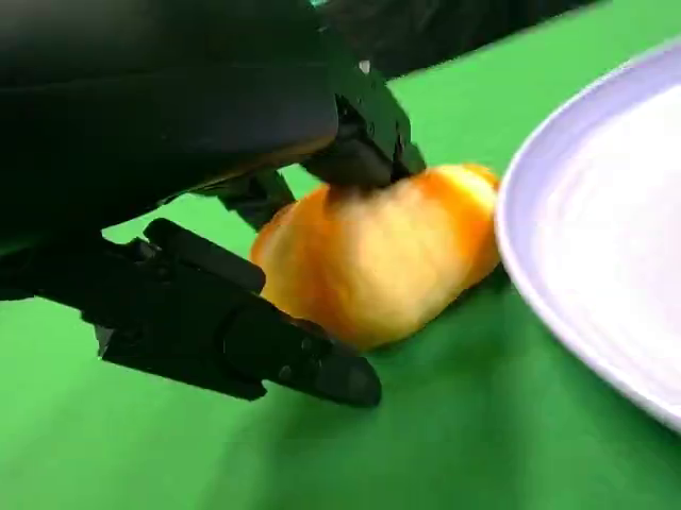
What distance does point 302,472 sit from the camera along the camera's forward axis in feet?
0.39

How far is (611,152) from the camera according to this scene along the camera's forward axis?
6.06 inches

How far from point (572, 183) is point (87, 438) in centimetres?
22.4

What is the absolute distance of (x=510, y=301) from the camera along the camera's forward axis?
13.5 cm

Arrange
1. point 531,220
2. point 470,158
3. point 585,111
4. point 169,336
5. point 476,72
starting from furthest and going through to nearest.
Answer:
1. point 476,72
2. point 470,158
3. point 585,111
4. point 531,220
5. point 169,336

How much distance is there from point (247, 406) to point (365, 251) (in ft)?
0.24

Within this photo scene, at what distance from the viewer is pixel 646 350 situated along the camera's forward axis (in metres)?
0.10

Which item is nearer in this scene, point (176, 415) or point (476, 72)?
point (176, 415)

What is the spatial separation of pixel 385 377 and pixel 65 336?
261 mm

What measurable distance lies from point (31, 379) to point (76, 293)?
246 millimetres

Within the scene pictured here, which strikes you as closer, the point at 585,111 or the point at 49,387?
the point at 585,111

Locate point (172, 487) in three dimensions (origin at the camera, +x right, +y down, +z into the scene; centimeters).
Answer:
(-5.7, 7.7, 13.8)

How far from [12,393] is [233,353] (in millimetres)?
254

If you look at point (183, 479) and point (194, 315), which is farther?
point (183, 479)

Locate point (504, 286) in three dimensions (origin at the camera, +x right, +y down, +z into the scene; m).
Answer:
(0.053, 0.010, 0.140)

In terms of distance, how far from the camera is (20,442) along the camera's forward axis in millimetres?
205

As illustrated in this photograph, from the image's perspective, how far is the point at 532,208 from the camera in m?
0.14

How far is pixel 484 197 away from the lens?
0.444ft

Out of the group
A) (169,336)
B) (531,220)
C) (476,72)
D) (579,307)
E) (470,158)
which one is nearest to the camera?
(169,336)

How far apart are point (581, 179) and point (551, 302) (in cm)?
7.0

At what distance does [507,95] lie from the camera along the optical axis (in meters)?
0.27

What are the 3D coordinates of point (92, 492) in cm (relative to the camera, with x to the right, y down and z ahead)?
(-9.4, 8.8, 15.3)

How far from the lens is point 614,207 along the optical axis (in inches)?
5.36
